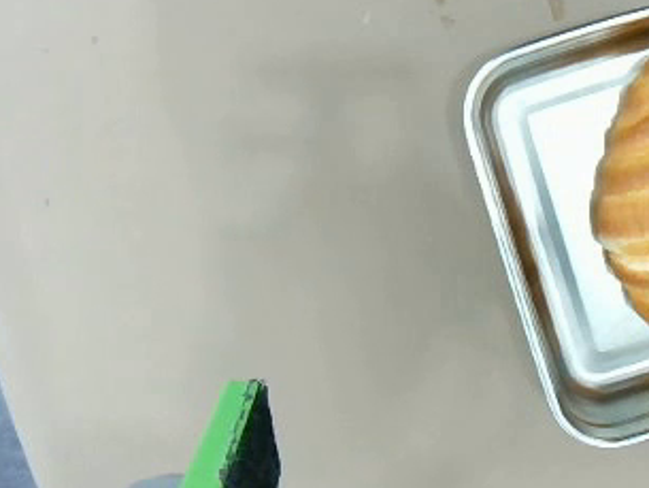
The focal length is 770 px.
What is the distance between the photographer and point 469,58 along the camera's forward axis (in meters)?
0.36

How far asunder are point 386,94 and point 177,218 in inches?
5.09

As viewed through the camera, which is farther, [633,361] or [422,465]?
[422,465]

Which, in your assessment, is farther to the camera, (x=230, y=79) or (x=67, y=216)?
(x=67, y=216)

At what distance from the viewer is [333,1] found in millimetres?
372

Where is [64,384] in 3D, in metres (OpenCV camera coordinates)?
(-0.158, 0.085, 0.444)

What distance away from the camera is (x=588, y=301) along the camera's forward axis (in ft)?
1.19

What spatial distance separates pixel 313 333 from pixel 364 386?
39 millimetres

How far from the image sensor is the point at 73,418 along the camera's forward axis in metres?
0.45

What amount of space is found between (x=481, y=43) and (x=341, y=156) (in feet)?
0.29

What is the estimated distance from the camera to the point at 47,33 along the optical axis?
1.346 ft

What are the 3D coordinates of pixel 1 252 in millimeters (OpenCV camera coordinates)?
(-196, 8, 439)

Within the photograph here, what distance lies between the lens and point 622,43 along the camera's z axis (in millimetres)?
316

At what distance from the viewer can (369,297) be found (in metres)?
0.39

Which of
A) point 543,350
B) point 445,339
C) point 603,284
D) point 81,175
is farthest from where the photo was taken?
point 81,175

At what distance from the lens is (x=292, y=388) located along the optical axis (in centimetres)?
41.2

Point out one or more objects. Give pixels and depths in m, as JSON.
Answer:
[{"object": "open steel container", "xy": [545, 216], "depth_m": 0.361}]

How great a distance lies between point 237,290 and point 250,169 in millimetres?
65
